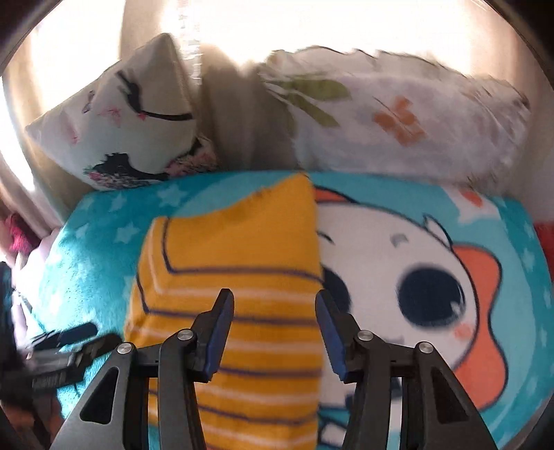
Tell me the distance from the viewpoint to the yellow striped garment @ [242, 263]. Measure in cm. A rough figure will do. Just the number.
19

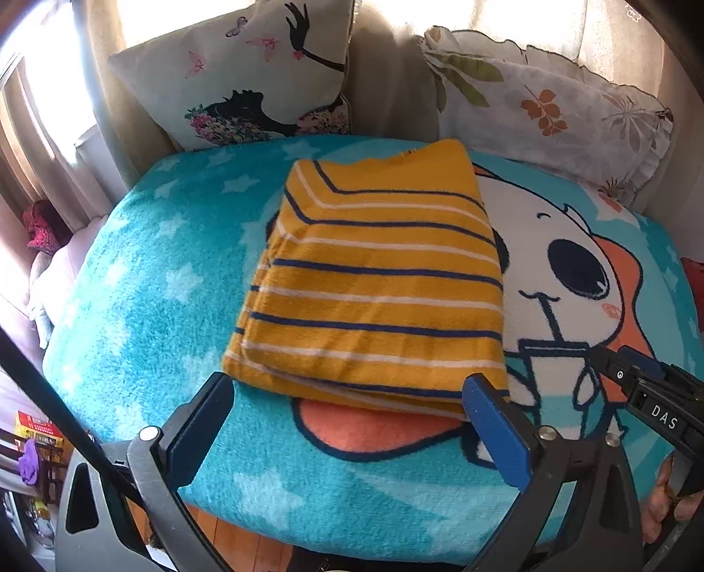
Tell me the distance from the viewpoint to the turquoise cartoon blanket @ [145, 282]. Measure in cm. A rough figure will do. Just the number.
27

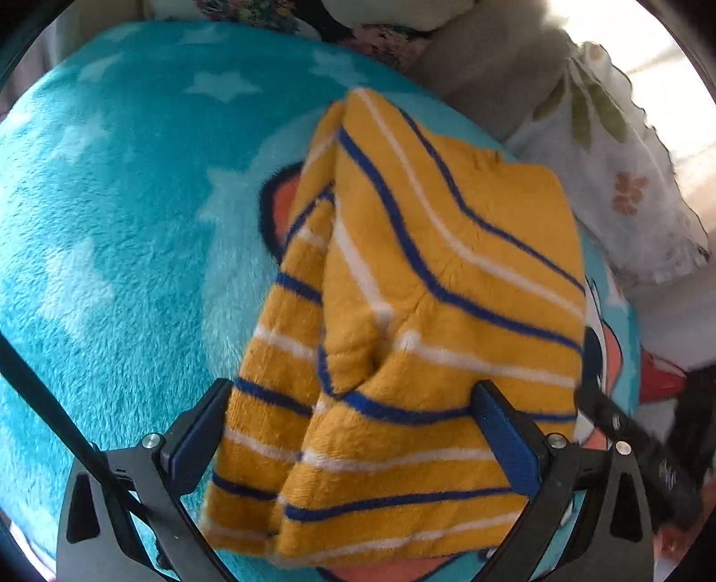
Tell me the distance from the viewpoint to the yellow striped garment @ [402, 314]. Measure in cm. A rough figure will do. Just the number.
8

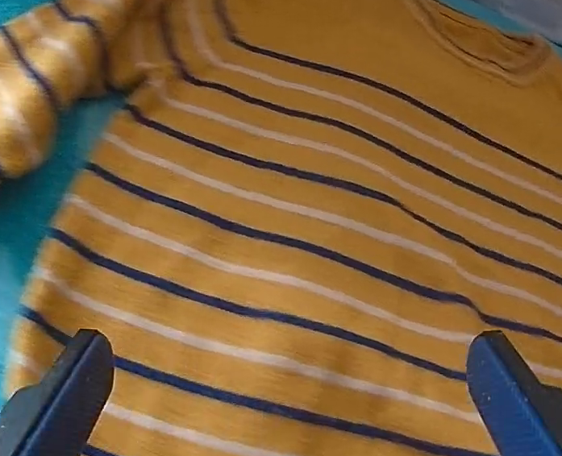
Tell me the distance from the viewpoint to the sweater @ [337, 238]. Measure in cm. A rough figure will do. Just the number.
25

